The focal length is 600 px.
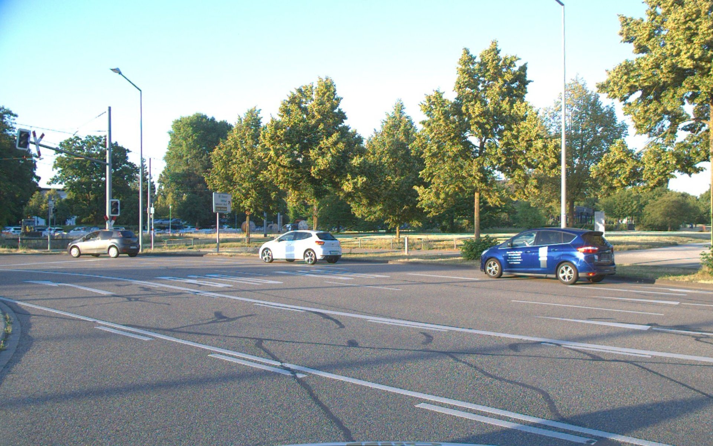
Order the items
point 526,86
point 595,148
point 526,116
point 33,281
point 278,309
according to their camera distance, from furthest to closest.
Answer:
1. point 595,148
2. point 526,86
3. point 526,116
4. point 33,281
5. point 278,309

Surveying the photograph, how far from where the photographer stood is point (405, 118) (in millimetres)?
40181

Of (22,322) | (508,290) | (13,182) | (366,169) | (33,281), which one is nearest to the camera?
(22,322)

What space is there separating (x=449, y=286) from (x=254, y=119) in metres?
32.2

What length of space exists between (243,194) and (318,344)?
37.4 meters

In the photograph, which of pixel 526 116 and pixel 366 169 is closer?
pixel 526 116

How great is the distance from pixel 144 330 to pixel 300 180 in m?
25.4

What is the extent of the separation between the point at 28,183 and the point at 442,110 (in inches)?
1979

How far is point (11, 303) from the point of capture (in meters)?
11.9

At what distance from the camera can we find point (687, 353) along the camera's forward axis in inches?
301

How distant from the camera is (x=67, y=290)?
14.3 metres

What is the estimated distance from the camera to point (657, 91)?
21371 mm

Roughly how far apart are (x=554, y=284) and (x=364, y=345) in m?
10.7

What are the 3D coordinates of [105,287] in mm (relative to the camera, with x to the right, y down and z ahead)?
(-6470, 1647, 15123)

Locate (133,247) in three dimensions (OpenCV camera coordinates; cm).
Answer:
(-1209, 142, 3168)

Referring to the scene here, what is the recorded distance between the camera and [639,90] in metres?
21.4

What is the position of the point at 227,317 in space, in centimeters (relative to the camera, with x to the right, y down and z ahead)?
(-227, 158, 1011)

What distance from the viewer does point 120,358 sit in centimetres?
687

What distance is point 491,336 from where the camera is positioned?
8.70 m

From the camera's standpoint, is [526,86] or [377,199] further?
[377,199]

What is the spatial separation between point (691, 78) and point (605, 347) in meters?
13.6

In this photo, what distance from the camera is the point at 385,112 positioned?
40.7 m
